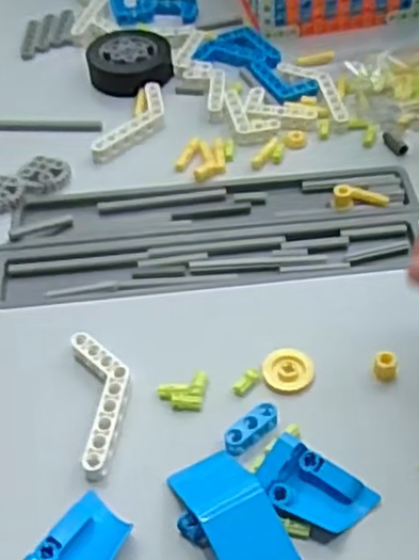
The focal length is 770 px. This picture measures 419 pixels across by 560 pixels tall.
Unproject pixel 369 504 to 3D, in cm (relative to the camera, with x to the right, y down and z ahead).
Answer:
(7.0, 9.9, 32.7)

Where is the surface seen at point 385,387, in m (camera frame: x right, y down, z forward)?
(0.088, 0.053, 0.374)

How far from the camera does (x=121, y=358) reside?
15.35 inches

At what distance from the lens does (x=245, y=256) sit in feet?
1.45

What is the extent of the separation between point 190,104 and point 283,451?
0.29 meters

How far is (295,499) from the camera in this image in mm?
325

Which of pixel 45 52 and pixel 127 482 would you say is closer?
pixel 127 482

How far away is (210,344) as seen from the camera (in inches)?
15.67

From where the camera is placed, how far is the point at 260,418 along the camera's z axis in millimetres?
356

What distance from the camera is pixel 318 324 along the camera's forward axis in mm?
403

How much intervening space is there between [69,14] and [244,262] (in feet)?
0.97

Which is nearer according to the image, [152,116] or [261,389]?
[261,389]

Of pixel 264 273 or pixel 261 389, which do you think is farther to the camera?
pixel 264 273

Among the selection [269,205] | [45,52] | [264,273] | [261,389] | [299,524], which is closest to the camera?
[299,524]

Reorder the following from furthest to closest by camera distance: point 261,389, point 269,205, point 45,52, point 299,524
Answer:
point 45,52 > point 269,205 > point 261,389 > point 299,524

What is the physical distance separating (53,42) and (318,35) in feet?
0.64

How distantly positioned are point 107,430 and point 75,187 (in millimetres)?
188

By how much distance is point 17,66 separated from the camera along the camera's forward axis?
58.6 centimetres

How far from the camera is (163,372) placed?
0.39 metres

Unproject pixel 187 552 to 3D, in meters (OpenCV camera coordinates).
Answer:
(-0.010, 0.116, 0.322)

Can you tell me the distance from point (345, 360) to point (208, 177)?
0.16m

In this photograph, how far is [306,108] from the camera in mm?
524

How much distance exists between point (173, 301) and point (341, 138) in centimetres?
17.2
